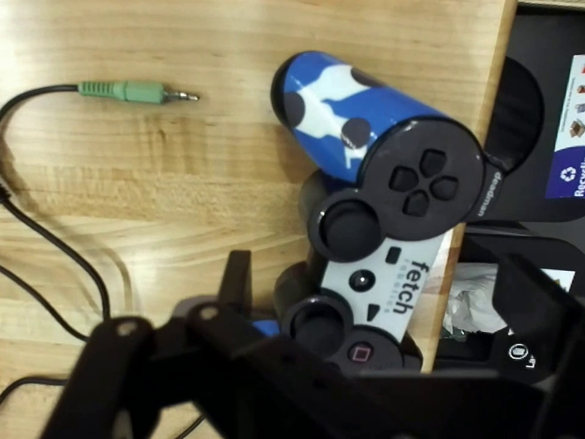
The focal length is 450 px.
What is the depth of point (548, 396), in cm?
7.8
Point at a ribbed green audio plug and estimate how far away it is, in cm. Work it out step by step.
Pixel: (147, 92)
Edges: (78, 86), (198, 96)
Span in the image = √((198 - 78)² + (96 - 86)²) = 120 px
Real span ≈ 5.1 cm
Depth = focal length × real span / span in the image = 450 × 5.1 / 120 = 19.1 cm
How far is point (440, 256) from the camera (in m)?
0.217
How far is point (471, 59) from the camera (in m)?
0.186
